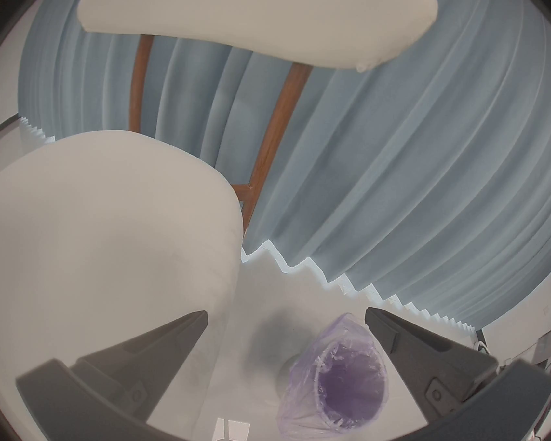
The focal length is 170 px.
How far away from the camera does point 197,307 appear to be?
0.108 m

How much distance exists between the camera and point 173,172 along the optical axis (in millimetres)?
194

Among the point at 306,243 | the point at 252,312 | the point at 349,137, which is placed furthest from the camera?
the point at 306,243

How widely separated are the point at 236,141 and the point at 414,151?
511 millimetres

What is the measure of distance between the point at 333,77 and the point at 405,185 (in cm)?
36.8

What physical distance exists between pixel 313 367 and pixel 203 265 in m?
0.343

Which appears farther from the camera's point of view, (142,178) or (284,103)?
(284,103)

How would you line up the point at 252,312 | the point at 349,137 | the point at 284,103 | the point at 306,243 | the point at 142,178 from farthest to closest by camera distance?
1. the point at 306,243
2. the point at 252,312
3. the point at 349,137
4. the point at 284,103
5. the point at 142,178

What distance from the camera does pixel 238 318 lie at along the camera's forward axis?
49.1 centimetres

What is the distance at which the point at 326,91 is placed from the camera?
28.9cm

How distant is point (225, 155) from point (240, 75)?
0.658 ft

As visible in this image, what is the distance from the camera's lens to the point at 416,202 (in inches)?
16.07

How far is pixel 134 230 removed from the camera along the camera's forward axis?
0.404ft

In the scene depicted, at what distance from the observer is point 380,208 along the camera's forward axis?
0.499 meters

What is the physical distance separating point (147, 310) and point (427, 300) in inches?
52.65

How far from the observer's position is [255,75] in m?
0.305

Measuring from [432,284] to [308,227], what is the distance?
2.557 feet

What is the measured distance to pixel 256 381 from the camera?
0.365 m

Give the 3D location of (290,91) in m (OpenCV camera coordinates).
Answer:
(0.019, -0.180, 0.202)

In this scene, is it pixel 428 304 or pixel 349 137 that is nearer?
pixel 349 137

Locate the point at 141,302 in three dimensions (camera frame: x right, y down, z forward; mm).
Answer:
(-92, 55, 90)

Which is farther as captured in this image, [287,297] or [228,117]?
[287,297]

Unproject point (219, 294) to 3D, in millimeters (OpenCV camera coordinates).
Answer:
(-46, 60, 127)
